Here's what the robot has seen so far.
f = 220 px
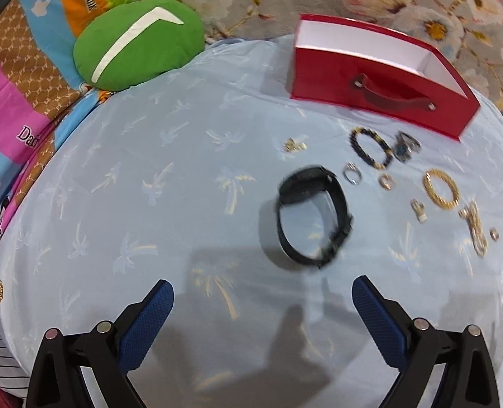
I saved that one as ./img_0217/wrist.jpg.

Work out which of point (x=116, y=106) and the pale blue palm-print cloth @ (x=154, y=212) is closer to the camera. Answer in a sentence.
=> Of point (x=116, y=106) and the pale blue palm-print cloth @ (x=154, y=212), the lower depth value goes to the pale blue palm-print cloth @ (x=154, y=212).
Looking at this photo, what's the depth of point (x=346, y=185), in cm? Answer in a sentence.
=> Point (x=346, y=185) lies at roughly 21.0 cm from the camera.
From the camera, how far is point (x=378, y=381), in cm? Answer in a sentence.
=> In camera coordinates, point (x=378, y=381) has a depth of 10.4 cm.
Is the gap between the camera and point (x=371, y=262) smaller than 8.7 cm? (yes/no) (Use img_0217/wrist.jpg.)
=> No
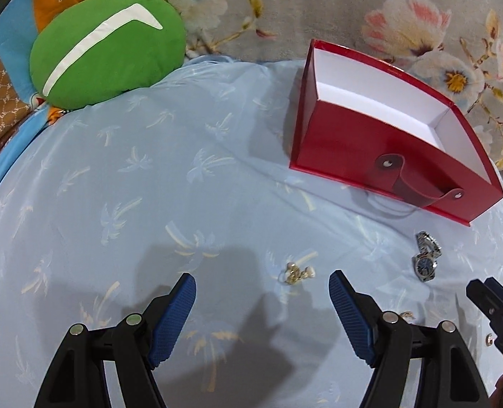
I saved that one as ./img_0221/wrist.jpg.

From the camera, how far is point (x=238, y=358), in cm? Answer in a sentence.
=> Relative to the camera, point (x=238, y=358) sits at a depth of 12.0 cm.
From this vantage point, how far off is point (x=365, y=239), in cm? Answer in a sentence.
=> From the viewpoint of this photo, point (x=365, y=239) is 19.0 cm away.
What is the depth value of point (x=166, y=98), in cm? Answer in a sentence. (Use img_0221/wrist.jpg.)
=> The depth of point (x=166, y=98) is 31.8 cm.
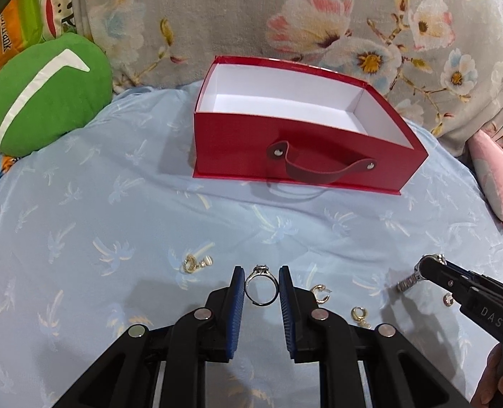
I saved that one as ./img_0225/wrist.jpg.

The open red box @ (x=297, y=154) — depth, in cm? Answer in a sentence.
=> The open red box @ (x=297, y=154) lies at roughly 24.6 cm from the camera.
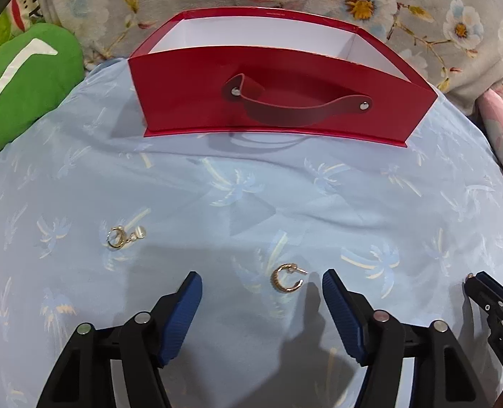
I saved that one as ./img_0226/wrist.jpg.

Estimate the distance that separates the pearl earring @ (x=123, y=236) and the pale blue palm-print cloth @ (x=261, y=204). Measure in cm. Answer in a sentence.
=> The 3D distance between the pearl earring @ (x=123, y=236) and the pale blue palm-print cloth @ (x=261, y=204) comes to 10.3 cm.
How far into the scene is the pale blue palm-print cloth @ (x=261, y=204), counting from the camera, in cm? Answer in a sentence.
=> The distance from the camera to the pale blue palm-print cloth @ (x=261, y=204) is 16.0 cm.
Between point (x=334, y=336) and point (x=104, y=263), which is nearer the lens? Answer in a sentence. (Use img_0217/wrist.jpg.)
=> When point (x=104, y=263) and point (x=334, y=336) are compared by distance to the camera, the closer is point (x=334, y=336).
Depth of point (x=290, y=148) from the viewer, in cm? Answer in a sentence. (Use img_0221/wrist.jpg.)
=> The image puts point (x=290, y=148) at a depth of 26.5 cm.
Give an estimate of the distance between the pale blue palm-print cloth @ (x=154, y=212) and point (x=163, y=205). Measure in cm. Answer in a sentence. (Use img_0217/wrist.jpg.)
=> The distance separating the pale blue palm-print cloth @ (x=154, y=212) and point (x=163, y=205) is roughly 1.2 cm.
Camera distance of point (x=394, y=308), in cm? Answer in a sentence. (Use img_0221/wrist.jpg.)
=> In camera coordinates, point (x=394, y=308) has a depth of 14.8 cm.
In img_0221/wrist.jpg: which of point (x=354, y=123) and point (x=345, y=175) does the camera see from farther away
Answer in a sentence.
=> Of point (x=354, y=123) and point (x=345, y=175), the one farther from the camera is point (x=345, y=175).
